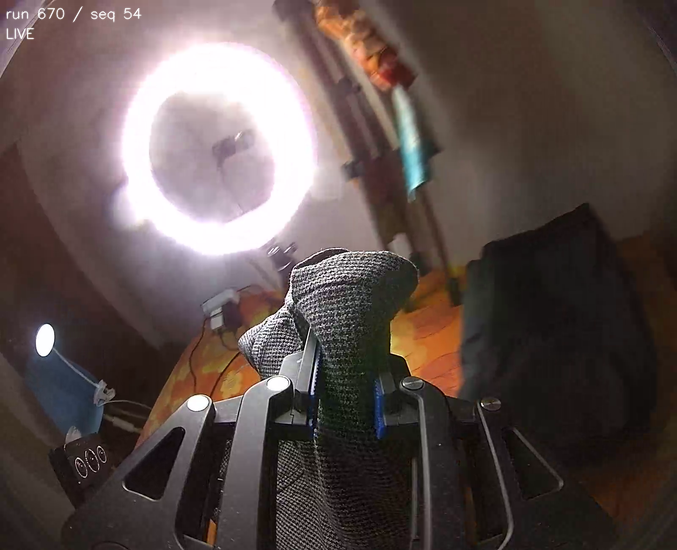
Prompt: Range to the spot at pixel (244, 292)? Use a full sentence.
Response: The picture puts the spot at pixel (244, 292) at a depth of 0.68 m.

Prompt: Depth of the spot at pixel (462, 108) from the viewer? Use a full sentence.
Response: Measured from the camera, the spot at pixel (462, 108) is 0.25 m away.

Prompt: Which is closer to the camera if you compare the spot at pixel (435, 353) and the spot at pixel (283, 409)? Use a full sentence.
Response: In the comparison between the spot at pixel (435, 353) and the spot at pixel (283, 409), the closer to the camera is the spot at pixel (283, 409).

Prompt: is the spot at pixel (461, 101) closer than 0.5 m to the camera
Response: yes

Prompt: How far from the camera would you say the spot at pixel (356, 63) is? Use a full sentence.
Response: The camera's distance to the spot at pixel (356, 63) comes out to 0.20 m.

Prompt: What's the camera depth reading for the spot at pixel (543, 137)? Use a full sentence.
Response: As far as I can tell, the spot at pixel (543, 137) is 0.23 m from the camera.

